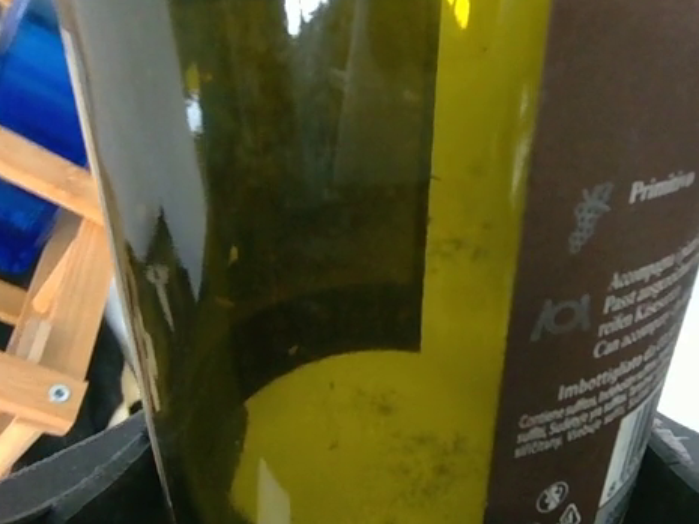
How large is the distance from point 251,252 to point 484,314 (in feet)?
0.073

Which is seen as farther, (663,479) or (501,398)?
(663,479)

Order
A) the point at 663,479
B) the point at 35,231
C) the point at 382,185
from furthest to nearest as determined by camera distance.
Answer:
the point at 35,231 > the point at 663,479 > the point at 382,185

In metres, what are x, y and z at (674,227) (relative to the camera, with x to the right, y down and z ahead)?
(0.032, -0.003, 0.061)

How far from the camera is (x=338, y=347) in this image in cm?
6.3

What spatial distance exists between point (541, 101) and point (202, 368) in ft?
0.141

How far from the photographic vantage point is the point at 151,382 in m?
0.078

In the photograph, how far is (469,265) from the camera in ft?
0.190

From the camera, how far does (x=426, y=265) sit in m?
0.058

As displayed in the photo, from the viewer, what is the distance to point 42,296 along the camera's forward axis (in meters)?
0.394

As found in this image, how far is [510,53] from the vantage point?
5.1 cm

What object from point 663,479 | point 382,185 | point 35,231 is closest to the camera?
point 382,185

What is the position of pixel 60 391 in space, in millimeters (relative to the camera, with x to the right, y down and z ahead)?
(-115, 52, 269)

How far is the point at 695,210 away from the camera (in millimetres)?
63

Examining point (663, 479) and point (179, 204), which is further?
point (663, 479)

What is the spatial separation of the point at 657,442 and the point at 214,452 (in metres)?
0.065

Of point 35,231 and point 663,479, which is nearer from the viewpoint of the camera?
point 663,479

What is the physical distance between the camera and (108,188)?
0.232 ft

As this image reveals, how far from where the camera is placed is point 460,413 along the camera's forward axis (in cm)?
6.4

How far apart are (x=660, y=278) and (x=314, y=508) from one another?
4.4cm

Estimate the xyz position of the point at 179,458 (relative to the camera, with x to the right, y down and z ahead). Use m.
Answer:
(-0.020, 0.024, 0.079)
